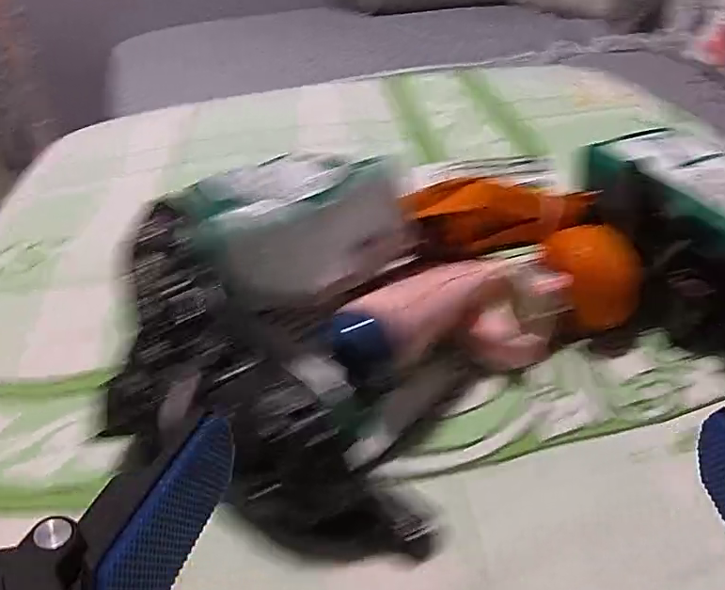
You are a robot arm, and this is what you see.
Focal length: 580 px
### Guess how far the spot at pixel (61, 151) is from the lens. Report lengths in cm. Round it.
Looks like 58cm.

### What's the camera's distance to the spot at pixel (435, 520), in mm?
Roughly 209mm.

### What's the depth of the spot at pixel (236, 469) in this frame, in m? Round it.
Looks like 0.20m.

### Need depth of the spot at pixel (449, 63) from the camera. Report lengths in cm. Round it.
Roughly 115cm.

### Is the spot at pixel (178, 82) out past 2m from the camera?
No.

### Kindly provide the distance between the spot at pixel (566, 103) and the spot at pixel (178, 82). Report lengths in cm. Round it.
My estimate is 92cm.

